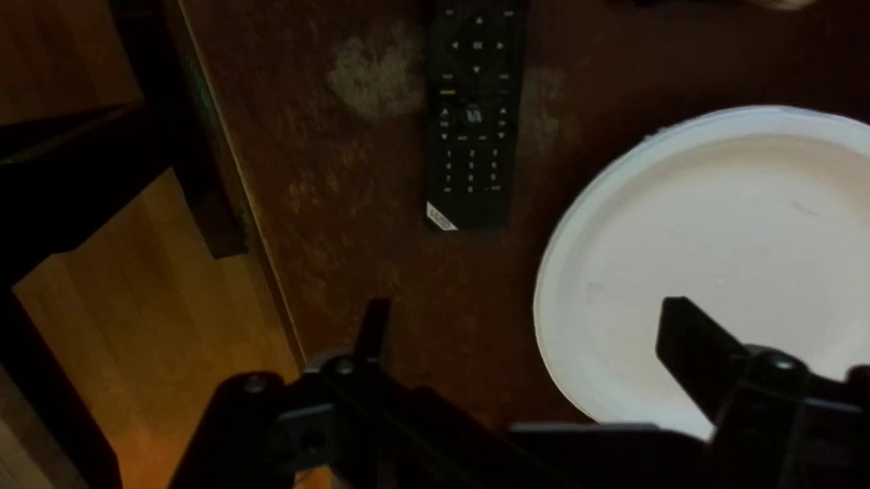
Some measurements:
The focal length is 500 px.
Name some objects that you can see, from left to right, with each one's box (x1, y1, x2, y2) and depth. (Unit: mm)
- black remote control: [426, 0, 527, 231]; 279 mm
- white paper plate: [534, 107, 870, 437]; 332 mm

